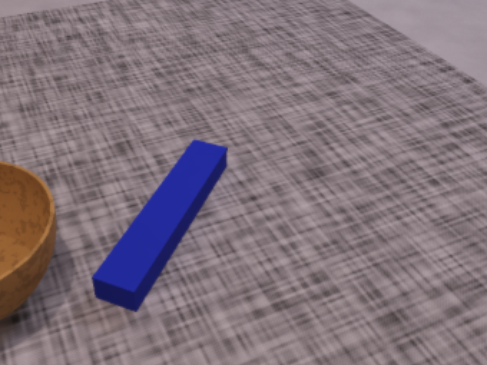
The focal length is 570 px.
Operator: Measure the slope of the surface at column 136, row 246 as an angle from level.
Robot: Around 0 degrees
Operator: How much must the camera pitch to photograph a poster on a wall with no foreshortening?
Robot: Around 40 degrees
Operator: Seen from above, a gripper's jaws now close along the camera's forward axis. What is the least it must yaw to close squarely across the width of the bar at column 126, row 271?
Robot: Around 71 degrees
